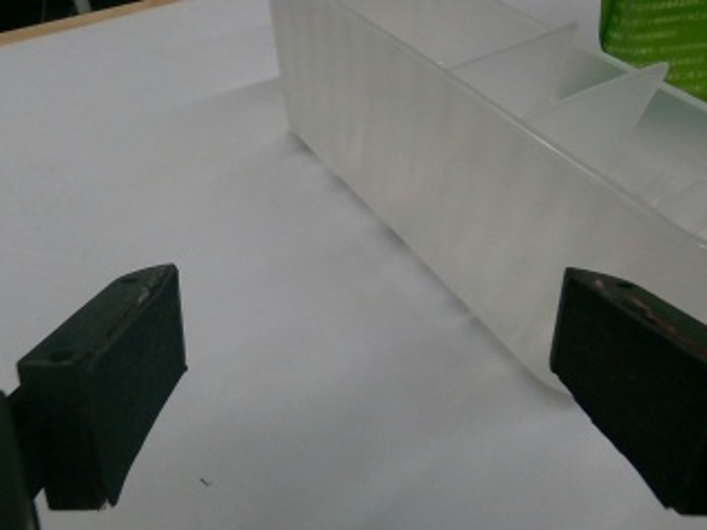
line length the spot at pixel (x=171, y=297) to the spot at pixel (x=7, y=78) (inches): 12
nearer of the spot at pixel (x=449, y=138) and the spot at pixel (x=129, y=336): spot at pixel (x=129, y=336)
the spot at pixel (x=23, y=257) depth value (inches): 8
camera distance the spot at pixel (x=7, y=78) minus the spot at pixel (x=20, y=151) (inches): 2
